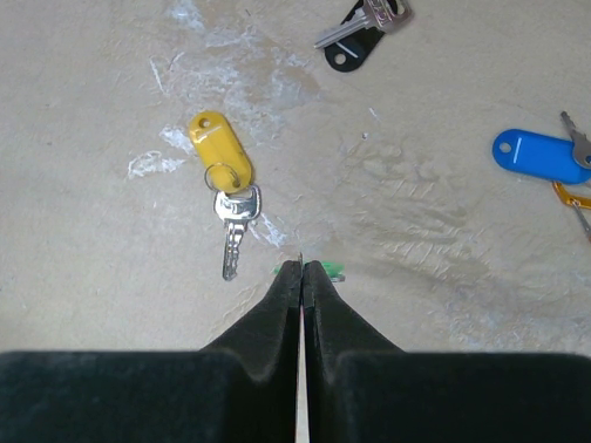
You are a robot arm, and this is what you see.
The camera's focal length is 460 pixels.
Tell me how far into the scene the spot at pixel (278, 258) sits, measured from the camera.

0.247 m

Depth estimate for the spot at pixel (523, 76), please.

0.232 m

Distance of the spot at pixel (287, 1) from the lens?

0.252 m

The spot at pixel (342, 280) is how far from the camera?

0.241 m

